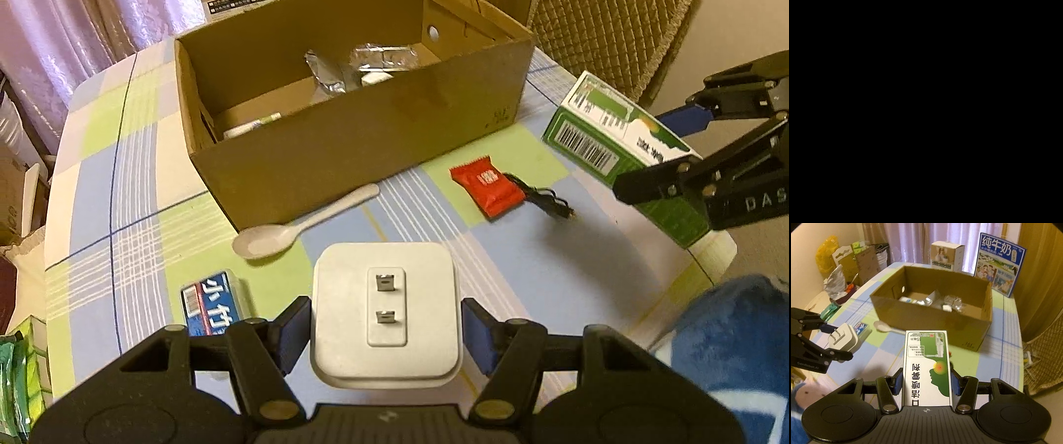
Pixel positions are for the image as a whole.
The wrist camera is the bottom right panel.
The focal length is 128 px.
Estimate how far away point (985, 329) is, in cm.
27.6
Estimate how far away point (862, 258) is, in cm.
98.2
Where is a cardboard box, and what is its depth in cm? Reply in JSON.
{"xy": [932, 318], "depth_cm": 31.2}
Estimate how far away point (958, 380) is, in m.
0.10
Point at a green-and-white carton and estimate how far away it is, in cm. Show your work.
Location: (927, 367)
Opposite edges: (903, 368), (949, 368)
Apparent size = 949 - 903 = 46 px
True size ≈ 4.7 cm
Distance from the camera = focal length × true size / apparent size = 128 × 4.7 / 46 = 13.1 cm
